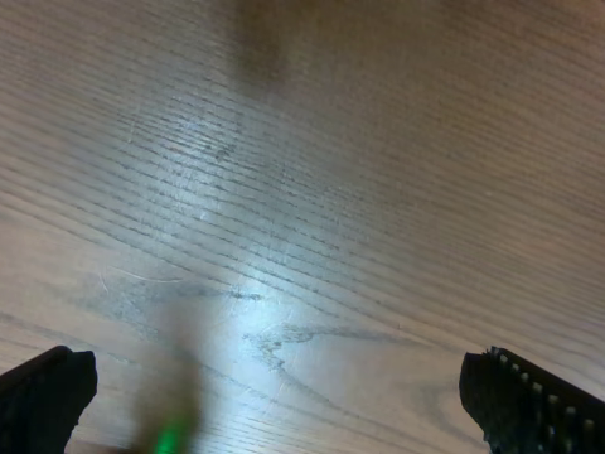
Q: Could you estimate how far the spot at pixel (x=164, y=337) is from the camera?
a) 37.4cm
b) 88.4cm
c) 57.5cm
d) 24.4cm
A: d) 24.4cm
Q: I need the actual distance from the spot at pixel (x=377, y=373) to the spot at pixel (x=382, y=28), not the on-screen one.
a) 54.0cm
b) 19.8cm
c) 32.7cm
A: b) 19.8cm
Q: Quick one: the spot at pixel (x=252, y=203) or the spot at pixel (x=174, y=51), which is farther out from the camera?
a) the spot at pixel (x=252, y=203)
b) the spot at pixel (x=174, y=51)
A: a) the spot at pixel (x=252, y=203)
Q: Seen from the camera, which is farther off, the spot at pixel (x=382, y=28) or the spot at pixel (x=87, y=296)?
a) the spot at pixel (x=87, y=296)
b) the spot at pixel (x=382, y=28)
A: a) the spot at pixel (x=87, y=296)
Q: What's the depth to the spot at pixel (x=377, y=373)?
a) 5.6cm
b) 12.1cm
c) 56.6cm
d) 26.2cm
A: d) 26.2cm
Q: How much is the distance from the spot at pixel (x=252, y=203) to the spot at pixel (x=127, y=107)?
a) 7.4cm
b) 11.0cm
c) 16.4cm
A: a) 7.4cm
